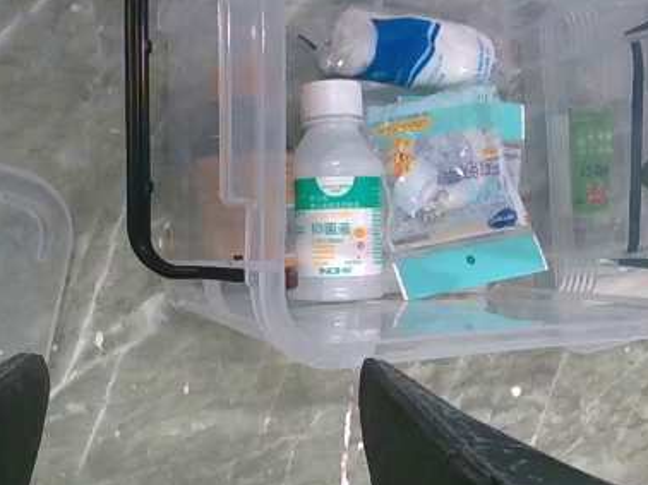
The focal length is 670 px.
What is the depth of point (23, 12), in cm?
28.3
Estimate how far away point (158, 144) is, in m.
0.310
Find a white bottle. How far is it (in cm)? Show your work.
Pixel: (338, 170)
Opposite edges: (336, 81), (336, 300)
Apparent span = 300 − 81 = 219 px
Actual span ≈ 9.9 cm
Depth = focal length × actual span / apparent span = 670 × 9.9 / 219 = 30.3 cm
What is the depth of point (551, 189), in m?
0.403
